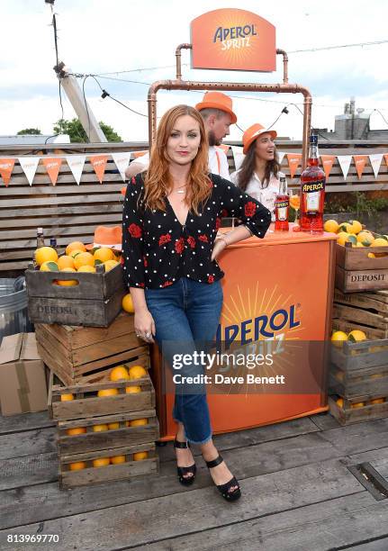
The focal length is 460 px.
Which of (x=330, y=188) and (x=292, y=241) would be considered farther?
(x=330, y=188)

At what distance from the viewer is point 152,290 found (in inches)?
98.0

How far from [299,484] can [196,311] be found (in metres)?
1.26

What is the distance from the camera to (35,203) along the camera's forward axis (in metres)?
7.29

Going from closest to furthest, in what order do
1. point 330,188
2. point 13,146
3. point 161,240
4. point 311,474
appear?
1. point 161,240
2. point 311,474
3. point 13,146
4. point 330,188

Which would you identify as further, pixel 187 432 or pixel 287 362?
pixel 287 362

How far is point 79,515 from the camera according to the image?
8.51ft

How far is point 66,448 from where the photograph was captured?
278 centimetres

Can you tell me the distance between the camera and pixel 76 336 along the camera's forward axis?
2.82m

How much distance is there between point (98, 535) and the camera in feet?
8.04

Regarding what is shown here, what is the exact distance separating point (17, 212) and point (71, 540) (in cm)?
579

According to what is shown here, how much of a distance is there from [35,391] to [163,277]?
190 cm

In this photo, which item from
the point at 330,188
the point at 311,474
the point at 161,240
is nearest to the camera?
the point at 161,240

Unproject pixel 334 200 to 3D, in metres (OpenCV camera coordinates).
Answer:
(2.77, -1.48, 9.13)

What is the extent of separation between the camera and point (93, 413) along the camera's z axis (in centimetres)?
279

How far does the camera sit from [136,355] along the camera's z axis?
3078mm

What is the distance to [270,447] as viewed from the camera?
3191mm

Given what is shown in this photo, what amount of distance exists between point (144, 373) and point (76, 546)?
3.36 feet

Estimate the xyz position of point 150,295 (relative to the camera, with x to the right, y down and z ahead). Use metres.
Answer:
(-0.23, 0.11, 2.50)

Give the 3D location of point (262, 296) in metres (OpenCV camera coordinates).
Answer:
(0.46, 0.14, 3.12)

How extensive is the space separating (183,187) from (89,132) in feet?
43.5

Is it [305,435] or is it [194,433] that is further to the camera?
[305,435]

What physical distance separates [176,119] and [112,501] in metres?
2.17
